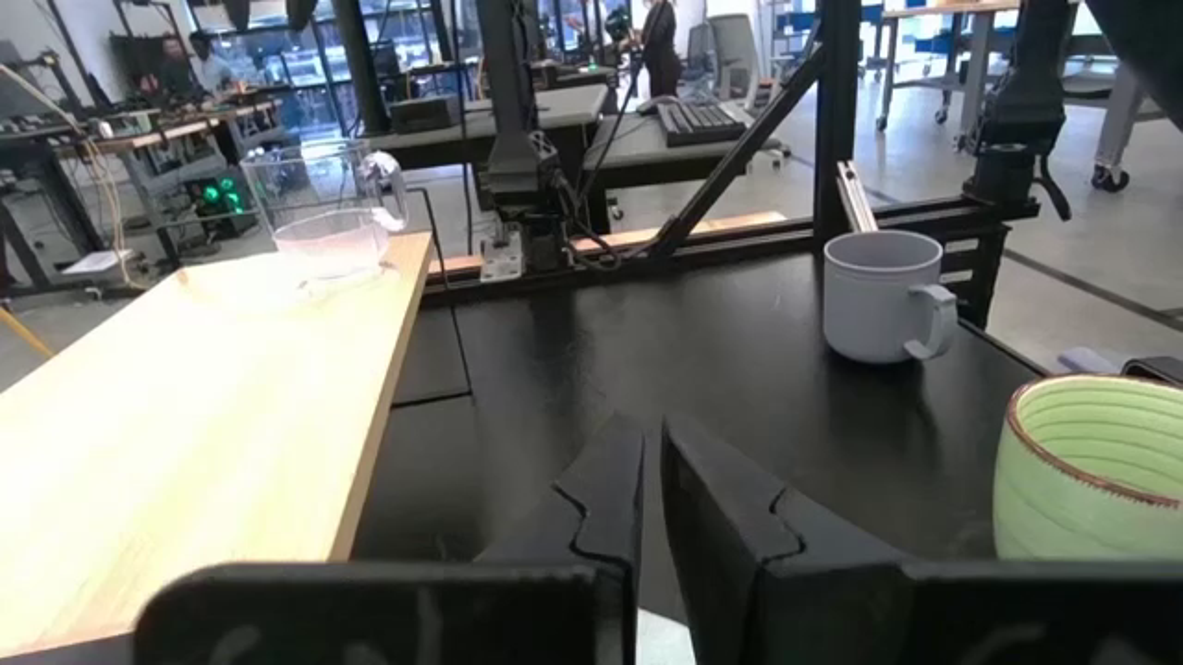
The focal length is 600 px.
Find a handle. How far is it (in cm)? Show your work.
Location: (926, 350)
Edge pixels: (928, 358), (935, 284)
Size in pixels = √((935 - 928)² + (358 - 284)²) = 74 px
Actual size ≈ 5.7 cm
Depth = focal length × actual size / size in pixels = 600 × 5.7 / 74 = 46.2 cm
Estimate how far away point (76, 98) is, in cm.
375.8
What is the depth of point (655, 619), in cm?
29.8
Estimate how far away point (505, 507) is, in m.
0.40
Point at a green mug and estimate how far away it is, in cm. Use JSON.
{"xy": [1091, 446], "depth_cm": 27.5}
